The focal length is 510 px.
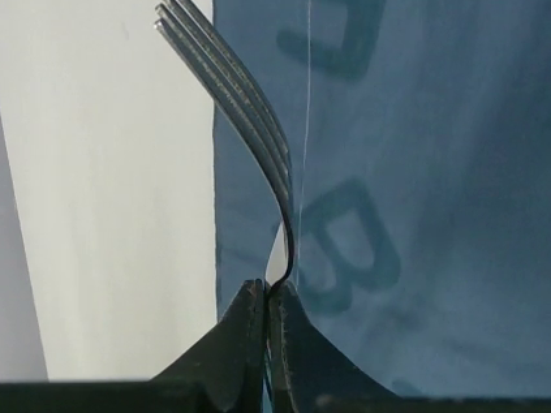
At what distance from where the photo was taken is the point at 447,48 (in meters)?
0.149

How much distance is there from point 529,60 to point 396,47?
0.040m

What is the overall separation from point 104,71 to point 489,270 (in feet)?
0.724

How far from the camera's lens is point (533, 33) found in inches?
5.24

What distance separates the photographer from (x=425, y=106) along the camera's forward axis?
15.7 centimetres

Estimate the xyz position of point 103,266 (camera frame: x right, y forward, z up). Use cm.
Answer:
(-11.7, 34.1, -4.1)

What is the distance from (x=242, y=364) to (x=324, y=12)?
0.426 ft

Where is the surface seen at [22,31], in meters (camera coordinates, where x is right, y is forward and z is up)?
(-0.166, 0.335, 0.115)

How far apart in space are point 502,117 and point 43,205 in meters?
0.343

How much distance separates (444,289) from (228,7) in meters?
0.135

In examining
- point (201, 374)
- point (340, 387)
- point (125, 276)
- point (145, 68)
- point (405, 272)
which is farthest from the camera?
point (125, 276)

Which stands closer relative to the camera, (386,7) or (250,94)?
(250,94)

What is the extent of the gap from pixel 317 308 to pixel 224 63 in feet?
0.394

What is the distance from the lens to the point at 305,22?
0.593 ft

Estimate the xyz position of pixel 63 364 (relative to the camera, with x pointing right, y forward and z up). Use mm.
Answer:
(-193, 452, -143)

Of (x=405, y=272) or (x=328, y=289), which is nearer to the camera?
(x=405, y=272)

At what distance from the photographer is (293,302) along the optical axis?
123 millimetres

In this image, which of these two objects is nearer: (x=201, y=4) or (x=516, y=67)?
(x=516, y=67)

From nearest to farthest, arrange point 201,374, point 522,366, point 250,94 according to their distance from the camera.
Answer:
point 201,374, point 250,94, point 522,366

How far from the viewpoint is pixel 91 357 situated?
0.400 m

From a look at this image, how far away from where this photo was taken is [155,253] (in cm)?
29.1

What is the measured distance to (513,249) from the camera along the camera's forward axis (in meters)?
0.149

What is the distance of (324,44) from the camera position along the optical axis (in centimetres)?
17.7
